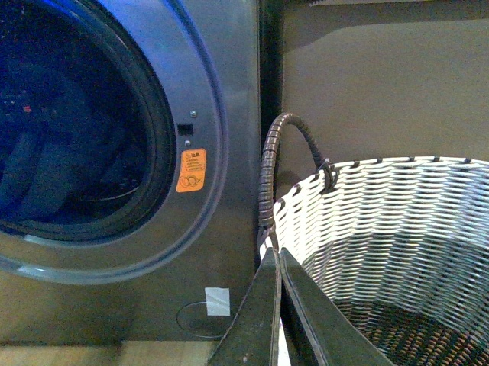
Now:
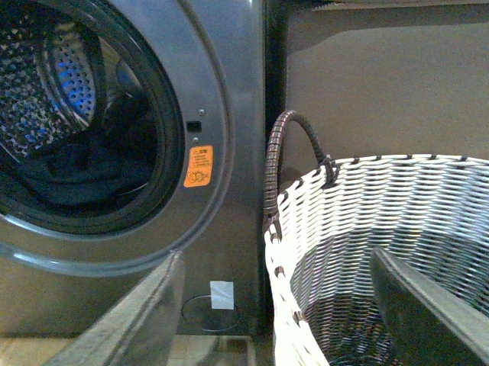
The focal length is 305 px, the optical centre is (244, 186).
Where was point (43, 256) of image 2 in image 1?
[31, 264]
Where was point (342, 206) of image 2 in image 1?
[342, 211]
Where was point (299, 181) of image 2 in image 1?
[296, 187]
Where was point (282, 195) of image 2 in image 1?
[278, 204]
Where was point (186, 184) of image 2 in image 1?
[178, 189]
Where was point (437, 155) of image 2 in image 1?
[440, 158]
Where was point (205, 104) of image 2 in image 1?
[197, 106]
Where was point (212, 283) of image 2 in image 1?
[207, 290]
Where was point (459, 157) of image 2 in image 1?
[463, 159]
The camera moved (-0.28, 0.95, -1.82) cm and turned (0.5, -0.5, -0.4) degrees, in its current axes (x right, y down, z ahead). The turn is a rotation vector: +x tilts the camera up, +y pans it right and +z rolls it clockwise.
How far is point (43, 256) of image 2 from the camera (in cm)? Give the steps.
Match in image 1: (31, 264)
Lens distortion: small
Corrected for the turn = (31, 264) rotated by (-0.5, 0.5, 0.4) degrees = (34, 265)
Parallax in x = 34 - 43 = -9 px, too small to triangulate
Depth ~ 51.2 cm
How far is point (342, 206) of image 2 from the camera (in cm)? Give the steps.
Match in image 1: (342, 211)
Lens distortion: small
Corrected for the turn = (342, 211) rotated by (-0.5, 0.5, 0.4) degrees = (345, 214)
Parallax in y = 214 - 206 = 8 px, too small to triangulate
Depth ~ 42.2 cm
